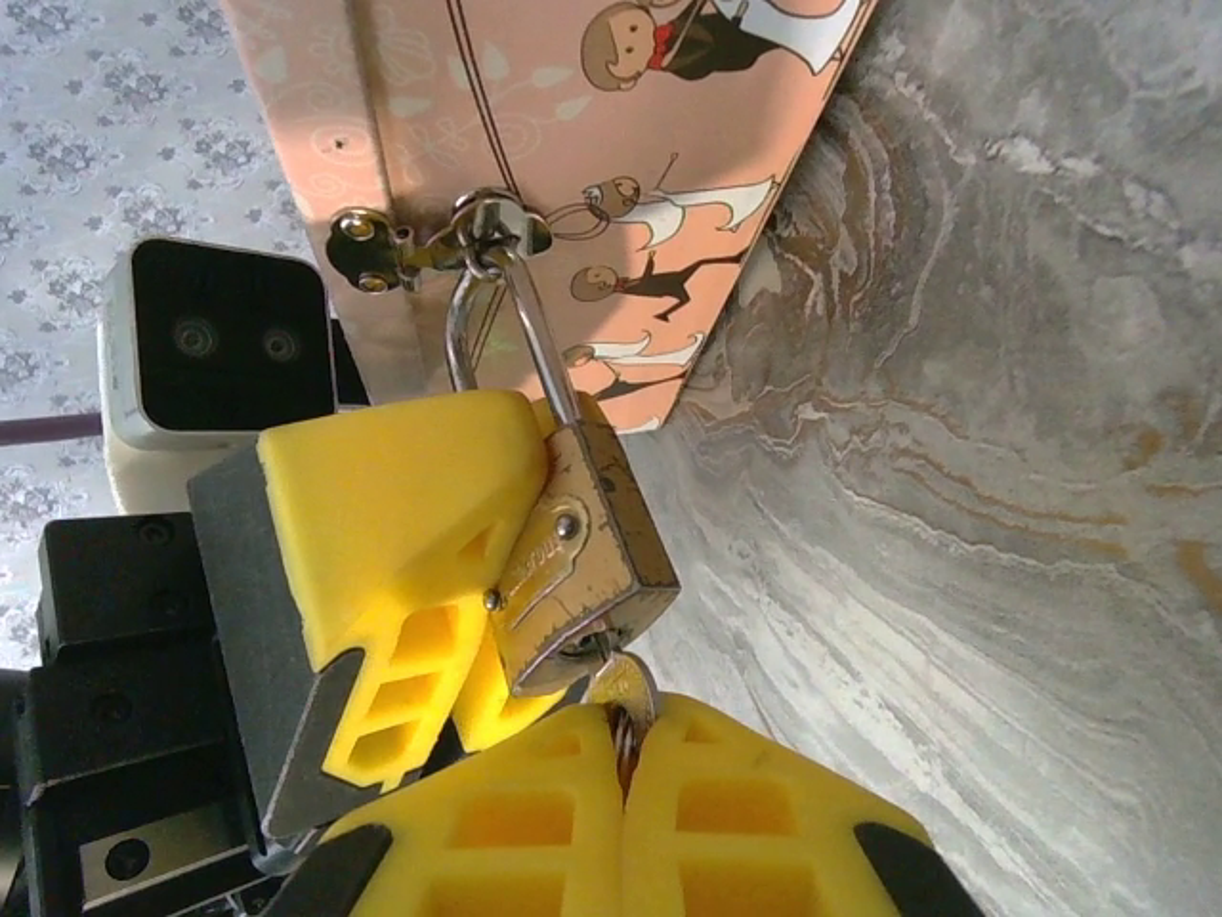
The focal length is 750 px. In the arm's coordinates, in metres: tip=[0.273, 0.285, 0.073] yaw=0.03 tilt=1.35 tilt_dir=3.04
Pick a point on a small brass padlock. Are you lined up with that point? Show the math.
Small brass padlock: at (581, 543)
Going straight down, the gripper lands at: (997, 680)
Error right in the picture: about -0.007 m
Error up in the picture: about 0.025 m
Picture right, in the arm's axes = (cos(yaw), sin(yaw)) = (cos(0.03), sin(0.03)) = (1.000, 0.030)
Picture up, in the arm's axes = (-sin(yaw), cos(yaw)) = (-0.030, 1.000)
Move = error right * picture right + error up * picture up = -0.007 * (1.000, 0.030) + 0.025 * (-0.030, 1.000) = (-0.008, 0.025) m
New position = tip + move = (0.273, 0.285) + (-0.008, 0.025) = (0.265, 0.310) m
Length of the move = sqrt((-0.008)^2 + 0.025^2) = 0.026 m
Lined up (within 0.02 m)? 0.026 >= 0.02, so no
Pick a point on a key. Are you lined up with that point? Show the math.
Key: at (621, 690)
Going straight down, the gripper lands at: (997, 680)
Error right in the picture: about 0.003 m
Error up in the picture: about 0.010 m
Picture right, in the arm's axes = (cos(yaw), sin(yaw)) = (cos(0.03), sin(0.03)) = (1.000, 0.030)
Picture up, in the arm's axes = (-sin(yaw), cos(yaw)) = (-0.030, 1.000)
Move = error right * picture right + error up * picture up = 0.003 * (1.000, 0.030) + 0.010 * (-0.030, 1.000) = (0.003, 0.010) m
New position = tip + move = (0.273, 0.285) + (0.003, 0.010) = (0.276, 0.295) m
Length of the move = sqrt(0.003^2 + 0.010^2) = 0.010 m
Lined up (within 0.02 m)? 0.010 < 0.02, so yes
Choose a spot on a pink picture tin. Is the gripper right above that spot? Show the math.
Pink picture tin: at (554, 113)
Going straight down, the gripper lands at: (997, 680)
Error right in the picture: about -0.038 m
Error up in the picture: about 0.076 m
Picture right, in the arm's axes = (cos(yaw), sin(yaw)) = (cos(0.03), sin(0.03)) = (1.000, 0.030)
Picture up, in the arm's axes = (-sin(yaw), cos(yaw)) = (-0.030, 1.000)
Move = error right * picture right + error up * picture up = -0.038 * (1.000, 0.030) + 0.076 * (-0.030, 1.000) = (-0.040, 0.075) m
New position = tip + move = (0.273, 0.285) + (-0.040, 0.075) = (0.233, 0.360) m
Length of the move = sqrt((-0.040)^2 + 0.075^2) = 0.085 m
Lined up (within 0.02 m)? 0.085 >= 0.02, so no
